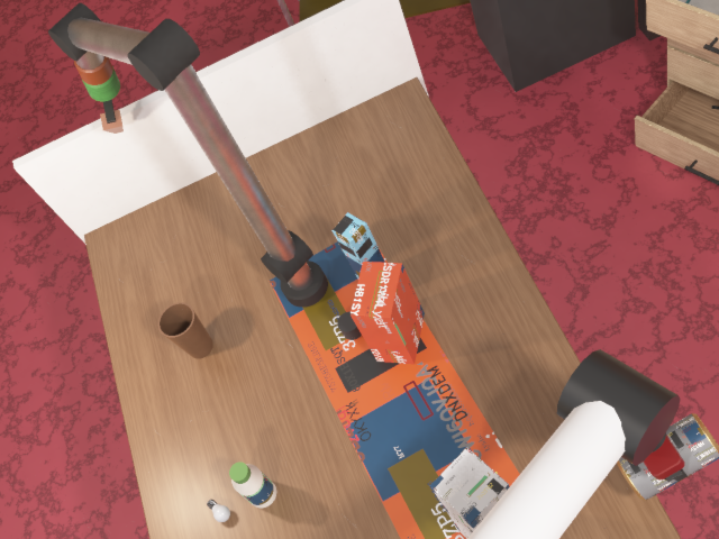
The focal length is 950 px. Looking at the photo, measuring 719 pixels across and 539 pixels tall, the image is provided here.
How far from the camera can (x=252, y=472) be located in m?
1.432

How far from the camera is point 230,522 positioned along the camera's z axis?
1495 millimetres

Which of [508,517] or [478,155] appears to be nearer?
[508,517]

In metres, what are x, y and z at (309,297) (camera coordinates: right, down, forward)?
(-0.087, 0.048, 1.637)

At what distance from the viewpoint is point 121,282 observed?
5.933ft

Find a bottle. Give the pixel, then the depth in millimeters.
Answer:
(253, 484), 1430 millimeters

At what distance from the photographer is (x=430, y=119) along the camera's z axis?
180.9 cm

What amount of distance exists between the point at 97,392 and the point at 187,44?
5.465ft

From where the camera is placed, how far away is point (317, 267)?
1659 mm

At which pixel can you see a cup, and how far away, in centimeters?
[179, 322], 164.7 centimeters

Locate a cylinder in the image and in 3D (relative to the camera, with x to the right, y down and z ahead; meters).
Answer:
(348, 327), at (-0.018, 0.097, 1.584)

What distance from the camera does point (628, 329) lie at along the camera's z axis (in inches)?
90.26

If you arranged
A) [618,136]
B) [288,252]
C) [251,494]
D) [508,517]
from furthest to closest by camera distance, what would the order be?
[618,136]
[288,252]
[251,494]
[508,517]

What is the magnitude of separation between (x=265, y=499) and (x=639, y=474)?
0.564 m

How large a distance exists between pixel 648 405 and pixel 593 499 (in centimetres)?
38.5

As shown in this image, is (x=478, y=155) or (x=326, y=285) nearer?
(x=326, y=285)

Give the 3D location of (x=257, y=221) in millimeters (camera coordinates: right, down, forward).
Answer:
(-157, -74, 1459)

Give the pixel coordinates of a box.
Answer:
[388,312]

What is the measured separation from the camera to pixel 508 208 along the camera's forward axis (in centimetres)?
256.1

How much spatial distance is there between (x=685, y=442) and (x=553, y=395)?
0.834ft

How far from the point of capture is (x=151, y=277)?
1.795 m
